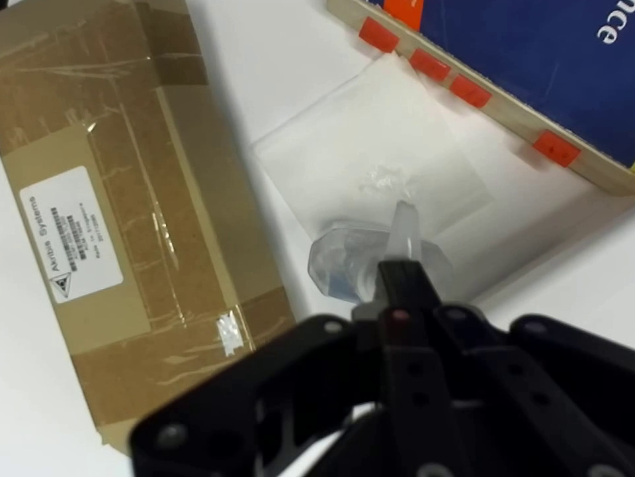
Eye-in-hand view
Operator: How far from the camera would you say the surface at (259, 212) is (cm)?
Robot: 34.9 cm
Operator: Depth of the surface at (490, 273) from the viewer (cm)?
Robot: 34.8 cm
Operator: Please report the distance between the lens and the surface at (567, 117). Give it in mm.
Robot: 299 mm
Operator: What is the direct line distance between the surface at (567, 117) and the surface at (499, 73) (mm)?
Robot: 50 mm
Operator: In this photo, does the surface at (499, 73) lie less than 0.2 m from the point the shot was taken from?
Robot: no
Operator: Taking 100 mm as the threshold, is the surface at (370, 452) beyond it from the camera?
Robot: no
